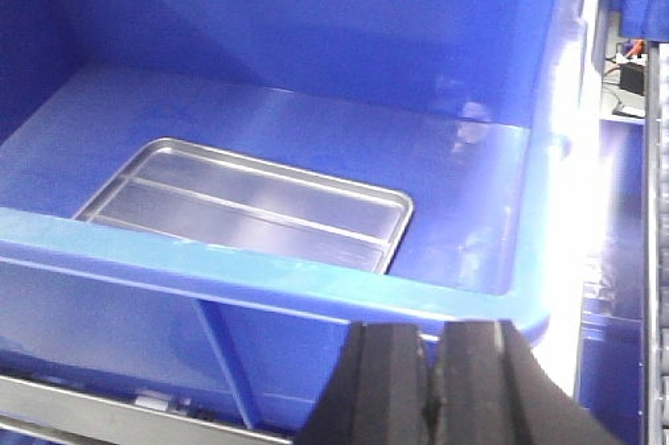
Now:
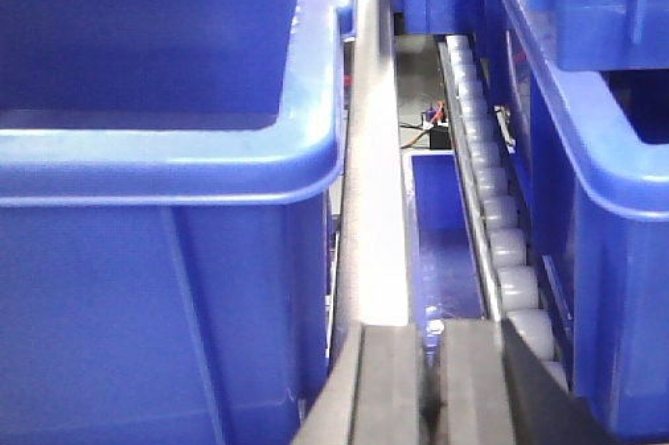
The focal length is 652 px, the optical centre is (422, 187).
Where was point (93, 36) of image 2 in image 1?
[346, 42]
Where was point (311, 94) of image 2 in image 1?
[538, 259]
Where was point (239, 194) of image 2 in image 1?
hidden
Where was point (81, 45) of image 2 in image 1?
[336, 47]
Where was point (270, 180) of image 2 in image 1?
hidden
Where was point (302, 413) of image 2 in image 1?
out of view
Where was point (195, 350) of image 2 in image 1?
hidden
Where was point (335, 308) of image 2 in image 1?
hidden
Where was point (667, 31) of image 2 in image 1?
out of view
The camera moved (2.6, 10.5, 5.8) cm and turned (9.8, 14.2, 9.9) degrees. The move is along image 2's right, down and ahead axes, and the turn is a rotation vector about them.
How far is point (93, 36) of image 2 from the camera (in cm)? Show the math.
Match in image 1: (346, 42)
Lens distortion: small
Without the rotation = (346, 42) rotated by (-9.8, -14.2, -9.9) degrees = (162, 180)
Shift in y = 180 - 36 = 144 px
Pixels from centre = 180 - 187 = -7 px
Depth = (focal length · move down - pixels from centre · move ahead) / shift = (652 · 10.5 - (-7) · 5.8) / 144 = (6846 - (-40.6)) / 144 = 6886.6 / 144 = 47.8 cm
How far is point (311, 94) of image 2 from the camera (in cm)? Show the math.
Match in image 1: (538, 259)
Lens distortion: small
Without the rotation = (538, 259) rotated by (-9.8, -14.2, -9.9) degrees = (397, 366)
Shift in y = 366 - 94 = 272 px
Pixels from centre = 366 - 187 = 179 px
Depth = (focal length · move down - pixels from centre · move ahead) / shift = (652 · 10.5 - 179 · 5.8) / 272 = (6846 - 1038.2) / 272 = 5807.8 / 272 = 21.4 cm
